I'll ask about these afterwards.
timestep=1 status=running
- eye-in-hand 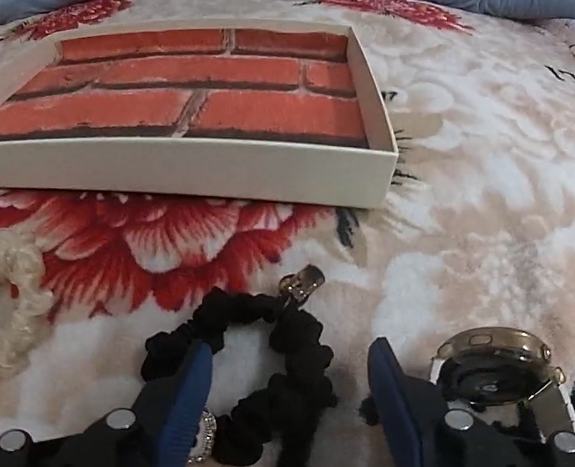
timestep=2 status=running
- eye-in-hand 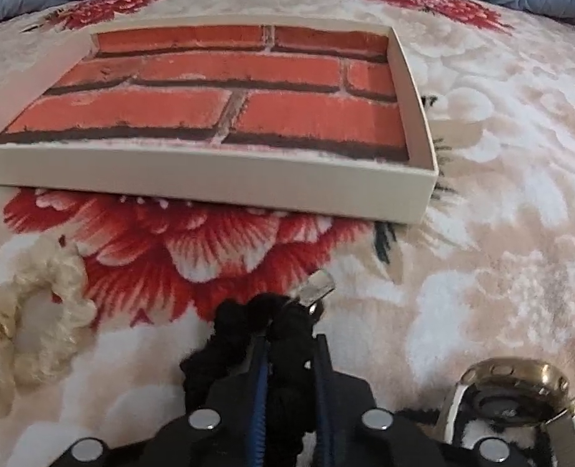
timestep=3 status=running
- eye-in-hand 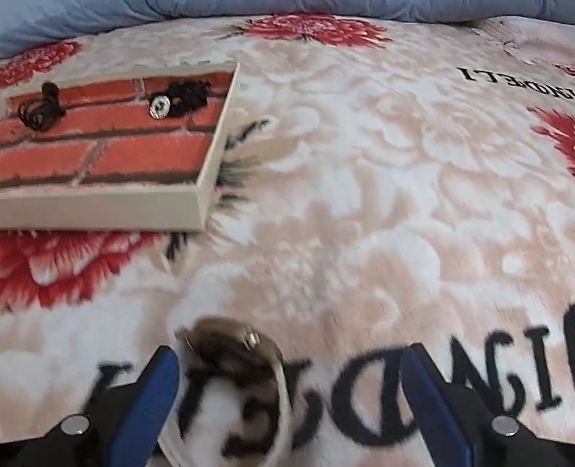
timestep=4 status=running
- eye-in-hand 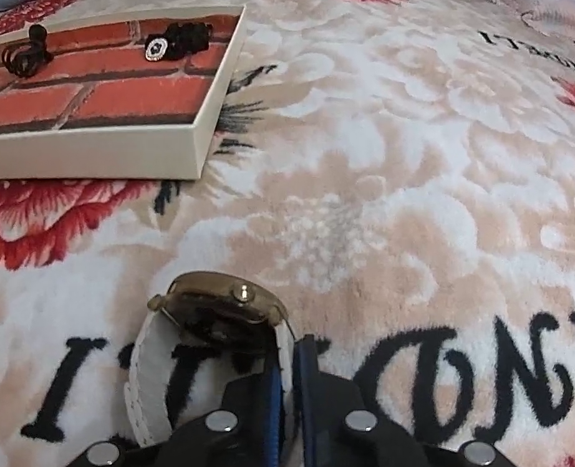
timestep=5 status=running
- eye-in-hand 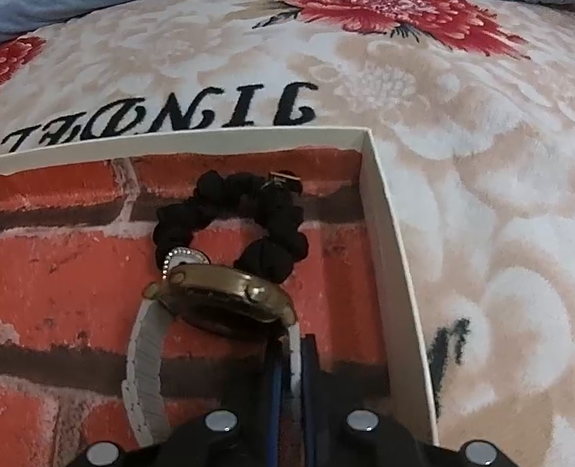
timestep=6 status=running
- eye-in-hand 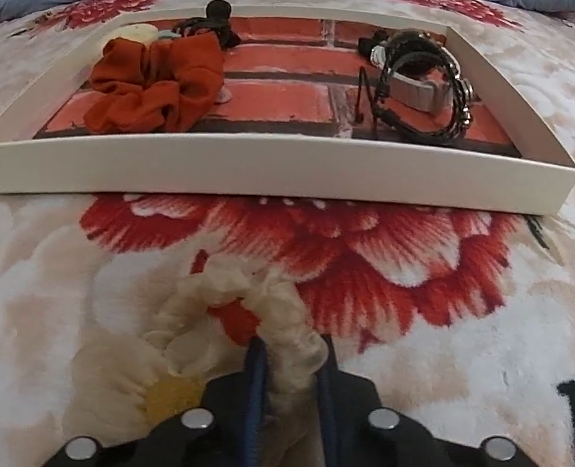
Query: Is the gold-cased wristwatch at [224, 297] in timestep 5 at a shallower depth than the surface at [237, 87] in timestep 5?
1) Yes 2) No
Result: 1
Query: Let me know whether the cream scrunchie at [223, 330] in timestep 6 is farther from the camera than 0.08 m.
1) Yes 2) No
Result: 1
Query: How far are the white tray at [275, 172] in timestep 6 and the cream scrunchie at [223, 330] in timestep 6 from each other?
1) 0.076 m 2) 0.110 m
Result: 1
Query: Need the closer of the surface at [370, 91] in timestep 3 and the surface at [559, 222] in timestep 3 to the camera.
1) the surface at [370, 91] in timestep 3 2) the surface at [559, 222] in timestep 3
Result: 2
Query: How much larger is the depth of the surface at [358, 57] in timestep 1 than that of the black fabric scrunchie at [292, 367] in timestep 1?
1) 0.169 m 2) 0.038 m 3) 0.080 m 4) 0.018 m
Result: 1
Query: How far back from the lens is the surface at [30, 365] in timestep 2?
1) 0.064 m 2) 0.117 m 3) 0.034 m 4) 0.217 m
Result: 2
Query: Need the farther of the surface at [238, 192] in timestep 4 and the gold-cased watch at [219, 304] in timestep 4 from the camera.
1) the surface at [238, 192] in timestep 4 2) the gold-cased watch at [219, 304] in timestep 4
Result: 1
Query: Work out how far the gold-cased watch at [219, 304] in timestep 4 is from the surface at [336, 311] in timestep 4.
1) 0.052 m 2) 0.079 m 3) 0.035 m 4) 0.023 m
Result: 1
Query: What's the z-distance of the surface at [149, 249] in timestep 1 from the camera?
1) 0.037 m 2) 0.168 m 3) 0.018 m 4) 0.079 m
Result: 2
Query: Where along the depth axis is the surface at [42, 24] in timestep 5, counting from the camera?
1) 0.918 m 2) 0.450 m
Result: 2
